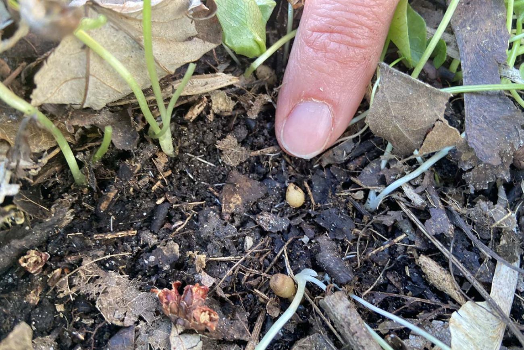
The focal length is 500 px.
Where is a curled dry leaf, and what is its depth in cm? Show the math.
Position in the image: (410, 114)
Endpoints: (379, 85), (446, 146)
Span in the image = √((446 - 379)² + (146 - 85)²) = 91 px
Actual span ≈ 2.1 cm
Depth = focal length · actual span / span in the image = 500 · 2.1 / 91 = 11.5 cm
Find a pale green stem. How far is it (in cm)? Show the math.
Position in the image: (132, 85)
Endpoints: (82, 29), (173, 153)
Span in the image = √((173 - 82)² + (153 - 29)²) = 154 px
Actual span ≈ 3.1 cm
Depth = focal length · actual span / span in the image = 500 · 3.1 / 154 = 10.1 cm
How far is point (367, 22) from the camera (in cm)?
12.1
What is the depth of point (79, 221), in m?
0.112
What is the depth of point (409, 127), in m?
0.117
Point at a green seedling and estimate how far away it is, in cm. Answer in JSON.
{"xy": [103, 144], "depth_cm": 10.7}
